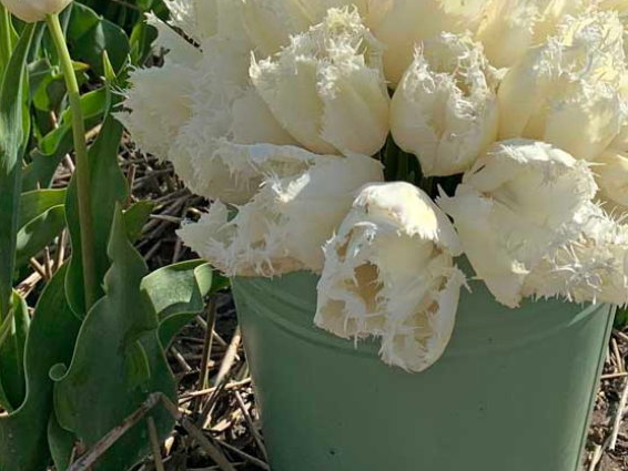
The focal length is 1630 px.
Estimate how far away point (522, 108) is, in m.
0.838
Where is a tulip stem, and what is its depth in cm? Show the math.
Position in the image: (79, 161)
Edges: (54, 14), (91, 307)
Size in the image = √((91 - 54)² + (307 - 14)²) = 295 px
Actual size ≈ 16.8 cm
Depth = focal length · actual size / size in the image = 1630 · 16.8 / 295 = 92.8 cm
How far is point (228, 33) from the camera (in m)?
0.902
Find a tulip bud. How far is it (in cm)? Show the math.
Position in the image: (395, 273)
Edges: (385, 183), (403, 368)
Size in the image = √((403 - 385)² + (368 - 183)²) = 186 px
Actual size ≈ 9.2 cm
Depth = focal length · actual size / size in the image = 1630 · 9.2 / 186 = 80.6 cm
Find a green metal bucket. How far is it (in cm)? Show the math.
Position in the image: (425, 427)
Edges: (261, 416), (583, 438)
Size in the image = √((583 - 261)² + (438 - 416)²) = 323 px
Actual size ≈ 18.5 cm
Depth = focal length · actual size / size in the image = 1630 · 18.5 / 323 = 93.4 cm
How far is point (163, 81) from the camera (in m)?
0.929
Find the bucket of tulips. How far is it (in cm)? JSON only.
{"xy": [442, 192], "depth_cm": 84.0}
